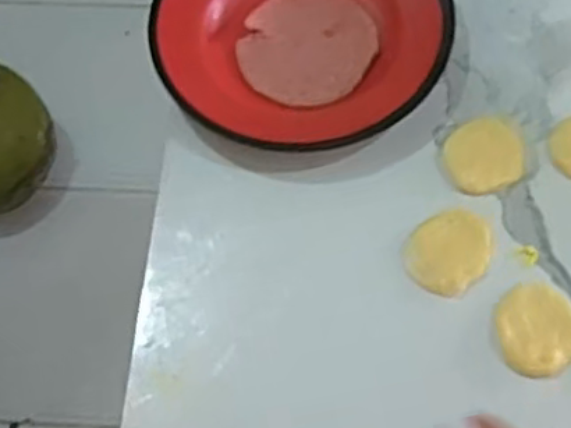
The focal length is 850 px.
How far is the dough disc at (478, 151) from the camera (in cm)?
58.5
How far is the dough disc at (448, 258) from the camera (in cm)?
55.1
